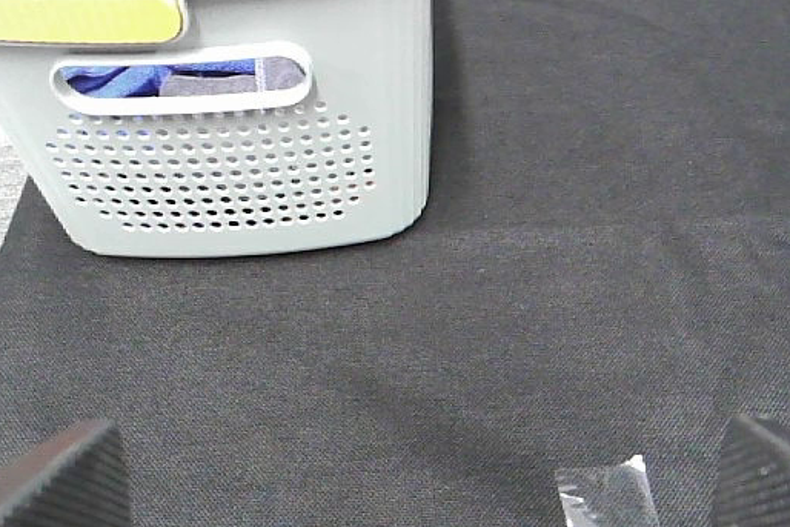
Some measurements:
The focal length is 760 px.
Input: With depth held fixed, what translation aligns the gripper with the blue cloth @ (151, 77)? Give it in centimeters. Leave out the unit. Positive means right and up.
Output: [-16.9, +1.6]
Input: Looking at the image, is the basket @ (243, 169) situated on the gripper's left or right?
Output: left
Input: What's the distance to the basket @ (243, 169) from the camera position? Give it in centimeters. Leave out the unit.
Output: 40.7
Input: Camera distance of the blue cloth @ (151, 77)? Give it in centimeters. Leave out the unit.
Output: 49.3
